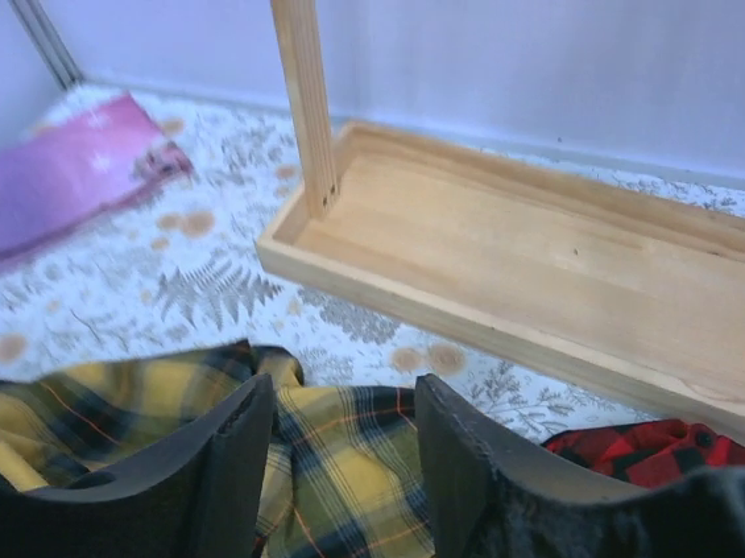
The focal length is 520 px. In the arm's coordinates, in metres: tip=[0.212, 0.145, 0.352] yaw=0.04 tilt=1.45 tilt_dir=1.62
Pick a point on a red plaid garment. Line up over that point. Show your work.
Red plaid garment: at (648, 454)
Where the gripper would land: (382, 550)
Offset right in the image ≈ 0.214 m
Offset up in the image ≈ 0.068 m
Image right, in the arm's axes = (cos(yaw), sin(yaw)) = (cos(0.04), sin(0.04)) = (0.999, 0.040)
Image up, in the arm's axes = (-sin(yaw), cos(yaw)) = (-0.040, 0.999)
Move = offset right × image right + offset up × image up = 0.214 × (0.999, 0.040) + 0.068 × (-0.040, 0.999) = (0.211, 0.076) m
New position = tip + move = (0.212, 0.145) + (0.211, 0.076) = (0.423, 0.221) m
Distance to move = √(0.211² + 0.076²) = 0.224 m
Already lined up (within 0.02 m)? 0.224 ≥ 0.02, so no
